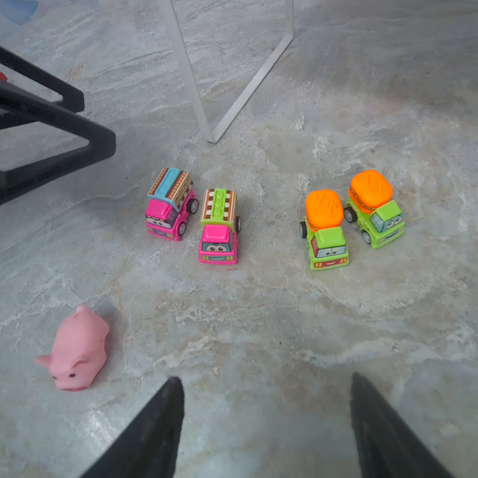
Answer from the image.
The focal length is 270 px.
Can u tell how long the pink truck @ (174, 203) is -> 0.056 metres.
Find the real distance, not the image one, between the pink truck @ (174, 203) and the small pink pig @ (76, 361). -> 0.117 metres.
